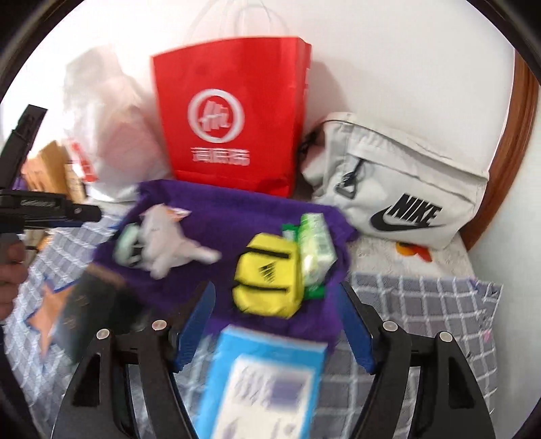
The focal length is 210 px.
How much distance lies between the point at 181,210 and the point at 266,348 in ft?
0.90

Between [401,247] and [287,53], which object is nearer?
[287,53]

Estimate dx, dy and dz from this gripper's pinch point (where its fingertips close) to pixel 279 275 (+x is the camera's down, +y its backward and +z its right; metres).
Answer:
(0.017, -0.114, 0.004)

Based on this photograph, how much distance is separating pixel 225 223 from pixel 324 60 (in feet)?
1.09

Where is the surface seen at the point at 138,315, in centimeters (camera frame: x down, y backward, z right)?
(10.9, -20.7, -17.4)

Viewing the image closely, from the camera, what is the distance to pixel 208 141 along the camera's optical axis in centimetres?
29.0

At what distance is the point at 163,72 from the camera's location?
0.692 feet

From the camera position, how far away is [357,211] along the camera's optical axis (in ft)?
0.98

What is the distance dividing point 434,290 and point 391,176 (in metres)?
0.19

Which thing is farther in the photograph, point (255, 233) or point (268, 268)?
point (255, 233)

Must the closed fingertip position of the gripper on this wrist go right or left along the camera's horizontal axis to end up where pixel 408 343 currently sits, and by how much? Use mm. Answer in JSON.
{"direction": "right", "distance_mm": 50}

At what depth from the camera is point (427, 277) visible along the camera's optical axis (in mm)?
266

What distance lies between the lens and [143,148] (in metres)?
0.31

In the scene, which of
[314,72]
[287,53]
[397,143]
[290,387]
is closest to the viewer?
[290,387]

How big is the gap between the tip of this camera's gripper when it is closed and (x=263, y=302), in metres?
0.09

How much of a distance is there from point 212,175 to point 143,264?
7.26 inches

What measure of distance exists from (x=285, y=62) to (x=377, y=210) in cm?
24.1

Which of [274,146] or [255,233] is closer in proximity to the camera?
[274,146]

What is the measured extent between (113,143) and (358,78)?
43.7 centimetres

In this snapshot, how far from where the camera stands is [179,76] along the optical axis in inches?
8.48

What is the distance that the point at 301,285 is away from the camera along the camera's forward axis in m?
0.24

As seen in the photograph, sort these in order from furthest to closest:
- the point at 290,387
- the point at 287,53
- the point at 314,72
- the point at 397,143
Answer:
the point at 314,72
the point at 397,143
the point at 287,53
the point at 290,387

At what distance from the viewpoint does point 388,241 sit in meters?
0.32

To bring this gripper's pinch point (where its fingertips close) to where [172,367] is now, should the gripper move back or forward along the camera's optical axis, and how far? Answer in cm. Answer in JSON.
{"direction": "back", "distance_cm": 7.3}

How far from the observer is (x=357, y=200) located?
28.9cm

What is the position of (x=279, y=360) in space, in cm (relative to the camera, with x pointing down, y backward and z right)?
(10.5, -14.4, 0.4)

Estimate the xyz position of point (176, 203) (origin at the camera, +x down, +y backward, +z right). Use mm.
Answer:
(-47, -345, -178)
